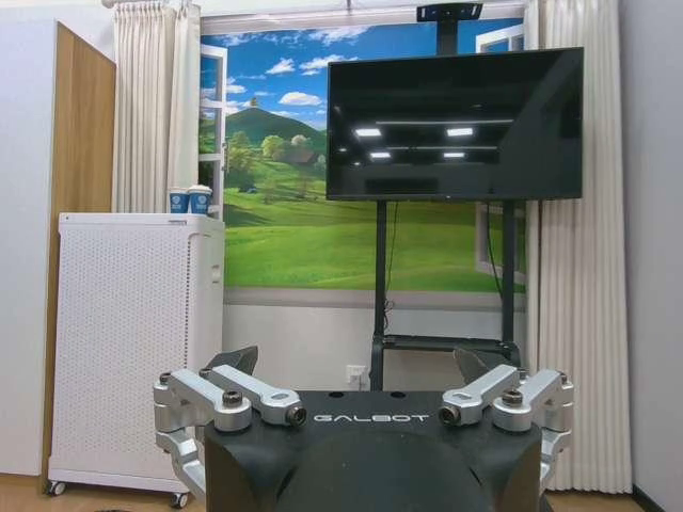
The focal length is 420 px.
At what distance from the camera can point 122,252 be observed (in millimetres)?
1525

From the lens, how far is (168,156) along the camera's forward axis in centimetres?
189.9

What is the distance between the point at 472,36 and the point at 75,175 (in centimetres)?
179.4

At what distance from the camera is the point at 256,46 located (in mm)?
1977

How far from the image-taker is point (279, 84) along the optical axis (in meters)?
1.96

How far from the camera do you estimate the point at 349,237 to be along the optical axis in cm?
190.1

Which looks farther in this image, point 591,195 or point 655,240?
point 591,195

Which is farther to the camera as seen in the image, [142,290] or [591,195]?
[591,195]

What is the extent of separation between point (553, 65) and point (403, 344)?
1.19 metres

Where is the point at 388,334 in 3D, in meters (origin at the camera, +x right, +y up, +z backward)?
(0.231, -0.330, -1.839)

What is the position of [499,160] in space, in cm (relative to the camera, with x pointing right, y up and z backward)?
(61.8, 37.4, -157.3)

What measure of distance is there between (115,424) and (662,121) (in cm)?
224.1

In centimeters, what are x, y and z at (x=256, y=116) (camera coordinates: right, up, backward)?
(-37.6, 67.4, -196.9)

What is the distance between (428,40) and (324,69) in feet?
1.59

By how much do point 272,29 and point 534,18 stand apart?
1.15 meters

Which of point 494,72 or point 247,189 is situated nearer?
point 494,72

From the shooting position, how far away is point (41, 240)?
61.14 inches

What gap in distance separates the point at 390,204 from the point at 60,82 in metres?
1.40

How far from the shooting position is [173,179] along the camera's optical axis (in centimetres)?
187.1

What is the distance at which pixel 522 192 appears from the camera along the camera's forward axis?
1.56m

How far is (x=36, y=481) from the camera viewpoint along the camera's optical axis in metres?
1.60
